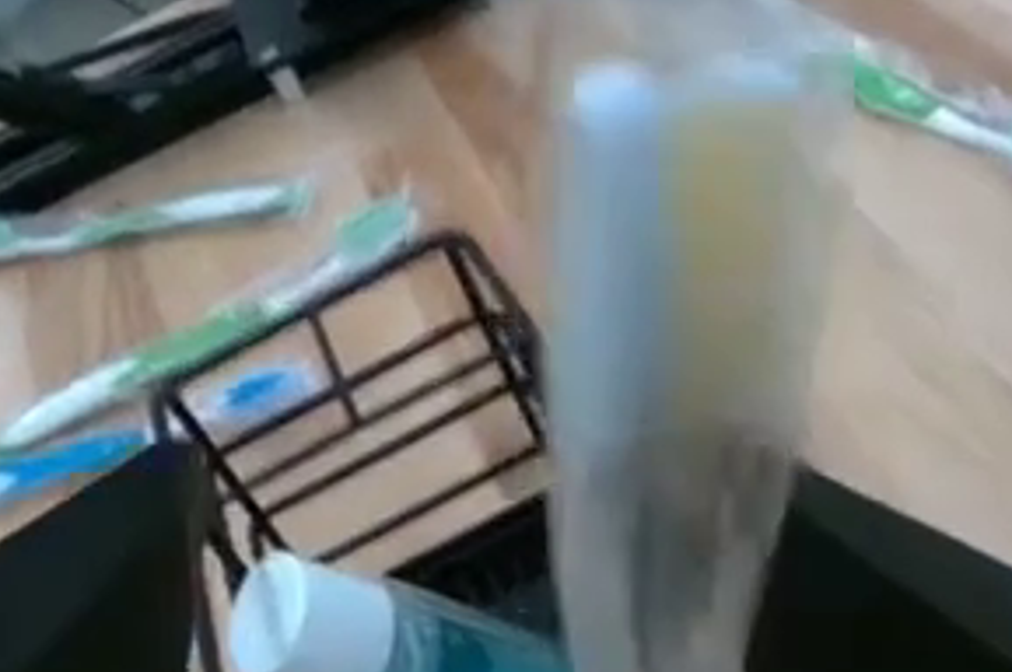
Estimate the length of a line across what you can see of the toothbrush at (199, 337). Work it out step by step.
Real size ≈ 17.4 cm
Edges: (3, 453), (413, 211)
Size in pixels = √((413 − 3)² + (453 − 211)²) = 476 px
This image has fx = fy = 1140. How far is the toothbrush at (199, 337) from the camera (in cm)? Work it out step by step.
Depth = focal length × real size / size in pixels = 1140 × 17.4 / 476 = 41.7 cm
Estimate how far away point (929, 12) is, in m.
0.391
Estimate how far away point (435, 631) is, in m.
0.200
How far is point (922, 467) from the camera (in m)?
0.266
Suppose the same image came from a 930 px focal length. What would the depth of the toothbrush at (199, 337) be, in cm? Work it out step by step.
Depth = focal length × real size / size in pixels = 930 × 17.4 / 476 = 34.0 cm
